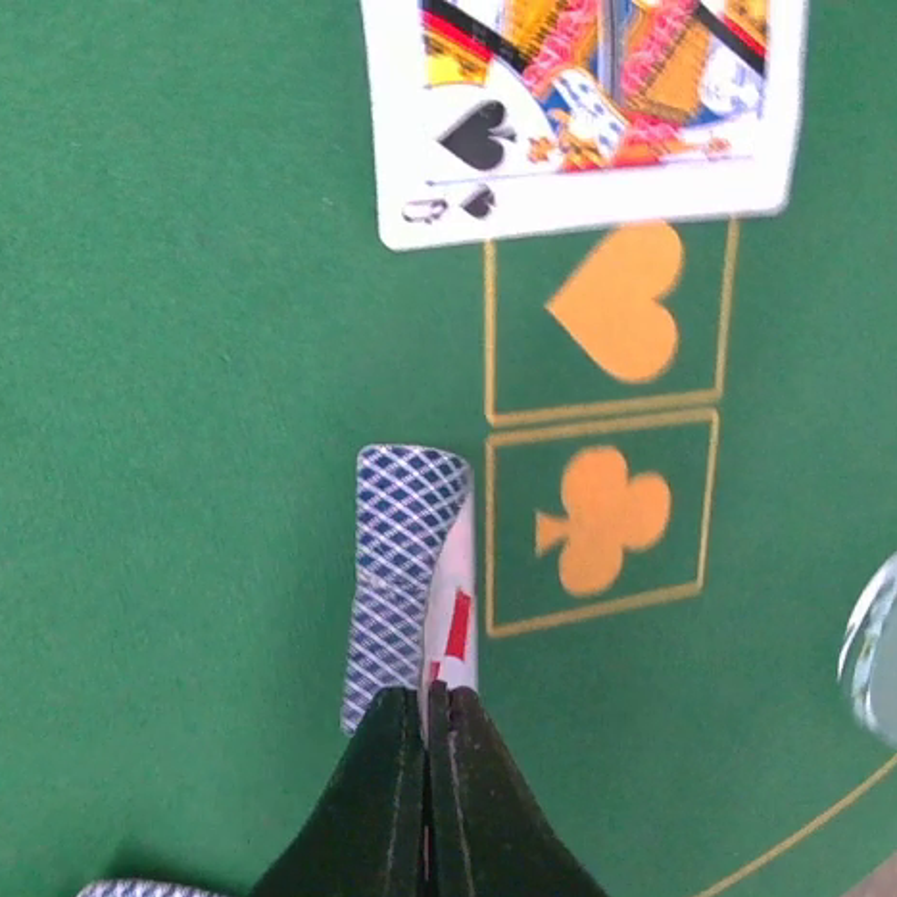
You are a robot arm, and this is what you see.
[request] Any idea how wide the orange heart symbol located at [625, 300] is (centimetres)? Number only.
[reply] 2.8
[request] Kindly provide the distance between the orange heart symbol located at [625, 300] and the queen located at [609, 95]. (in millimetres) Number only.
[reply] 37
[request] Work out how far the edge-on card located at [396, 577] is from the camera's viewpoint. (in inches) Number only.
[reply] 5.5
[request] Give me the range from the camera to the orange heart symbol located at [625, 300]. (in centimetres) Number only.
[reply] 14.7
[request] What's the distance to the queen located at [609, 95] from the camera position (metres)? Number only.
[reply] 0.130
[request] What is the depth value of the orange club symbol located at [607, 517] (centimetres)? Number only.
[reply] 16.0
